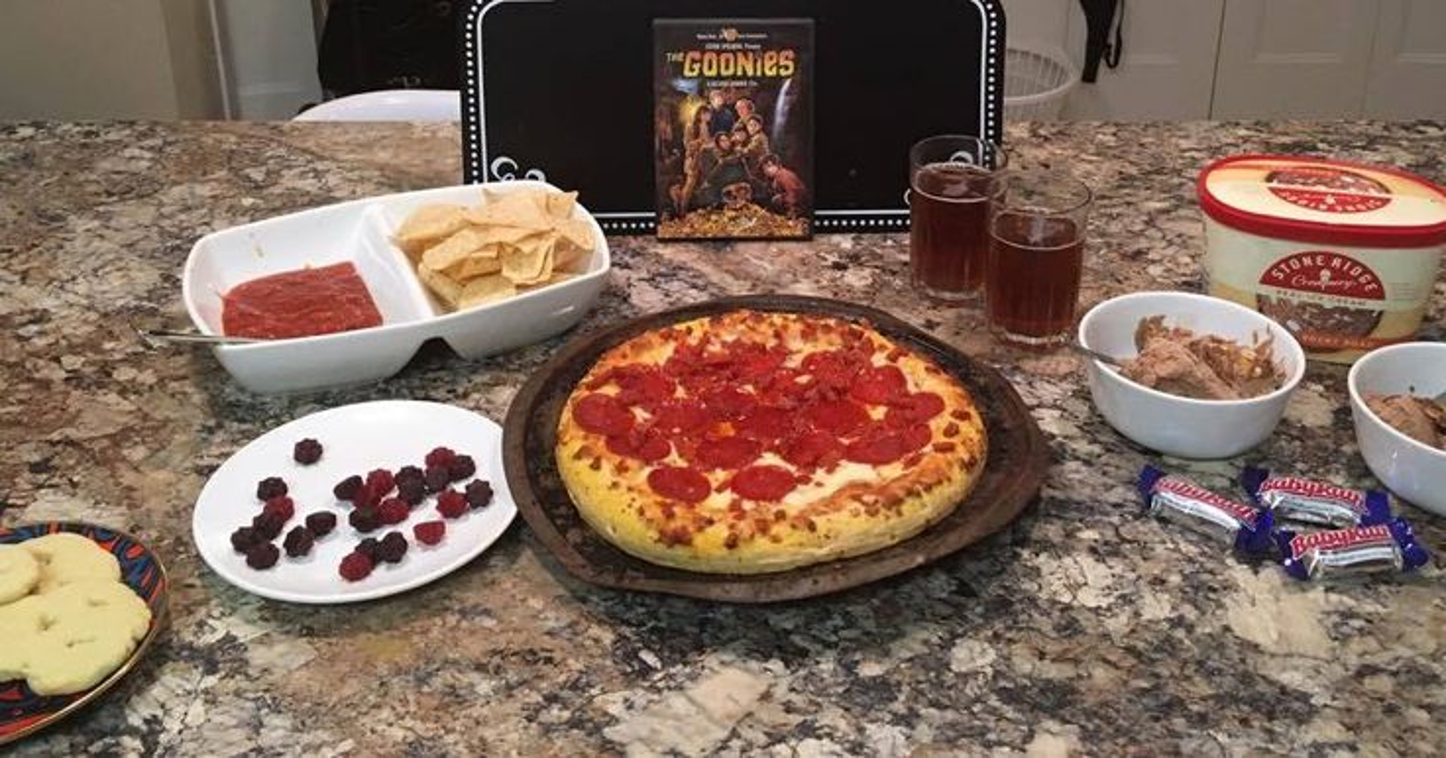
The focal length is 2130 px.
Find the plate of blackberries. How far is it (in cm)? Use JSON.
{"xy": [356, 503], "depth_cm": 141.8}
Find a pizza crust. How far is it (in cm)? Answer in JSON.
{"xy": [788, 521], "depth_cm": 133.1}
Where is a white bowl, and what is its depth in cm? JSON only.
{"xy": [386, 287], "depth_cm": 165.8}
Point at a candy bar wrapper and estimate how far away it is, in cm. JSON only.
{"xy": [1315, 501], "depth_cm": 139.8}
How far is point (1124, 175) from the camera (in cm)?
191.8
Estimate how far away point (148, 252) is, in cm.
179.6
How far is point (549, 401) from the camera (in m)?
1.492
